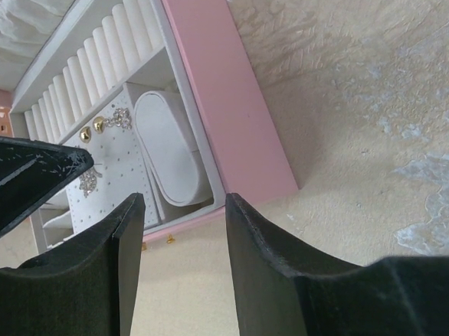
Tell me if the tiny gold earring at (x=85, y=132) is further right than the fingers. (yes/no)
Answer:
No.
Distance the end effector must still advance to come level with the tiny gold earring at (x=85, y=132)?
Answer:
10.0 centimetres.
